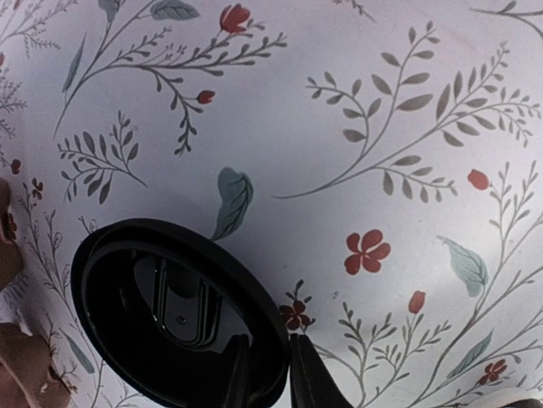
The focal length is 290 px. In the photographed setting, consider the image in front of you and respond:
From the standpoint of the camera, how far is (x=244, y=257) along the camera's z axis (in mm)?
102

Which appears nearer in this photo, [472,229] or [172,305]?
[472,229]

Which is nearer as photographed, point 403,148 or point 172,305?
point 403,148

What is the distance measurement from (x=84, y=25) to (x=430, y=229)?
0.553ft

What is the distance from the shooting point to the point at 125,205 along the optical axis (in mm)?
108

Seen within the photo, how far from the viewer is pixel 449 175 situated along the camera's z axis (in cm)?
8.4

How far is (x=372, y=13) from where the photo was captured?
0.260ft

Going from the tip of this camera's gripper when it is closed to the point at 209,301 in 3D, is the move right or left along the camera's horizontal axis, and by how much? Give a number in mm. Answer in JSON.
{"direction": "left", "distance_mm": 22}

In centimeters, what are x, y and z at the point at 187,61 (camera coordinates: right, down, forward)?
(-3.0, -5.0, 9.4)

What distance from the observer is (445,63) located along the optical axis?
77 millimetres

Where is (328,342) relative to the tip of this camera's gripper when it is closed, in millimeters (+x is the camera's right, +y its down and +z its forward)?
(23, 4, 8)

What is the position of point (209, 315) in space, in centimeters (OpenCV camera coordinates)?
(-2.3, 4.5, 10.4)

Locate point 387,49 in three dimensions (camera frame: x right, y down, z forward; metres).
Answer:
(0.039, -0.049, 0.081)

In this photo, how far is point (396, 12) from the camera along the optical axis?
7.8 centimetres

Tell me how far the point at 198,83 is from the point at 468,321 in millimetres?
138

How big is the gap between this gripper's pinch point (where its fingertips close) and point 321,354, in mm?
25

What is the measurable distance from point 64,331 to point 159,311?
9.1 cm

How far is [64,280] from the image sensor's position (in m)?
0.125

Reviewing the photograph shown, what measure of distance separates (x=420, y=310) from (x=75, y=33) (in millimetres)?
192

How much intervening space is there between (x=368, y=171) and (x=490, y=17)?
0.079 m

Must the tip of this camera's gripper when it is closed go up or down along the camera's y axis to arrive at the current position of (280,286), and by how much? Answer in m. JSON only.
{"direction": "up", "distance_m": 0.021}

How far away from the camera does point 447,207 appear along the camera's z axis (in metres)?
0.086

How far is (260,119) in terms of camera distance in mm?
93

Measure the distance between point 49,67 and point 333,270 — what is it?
0.529ft
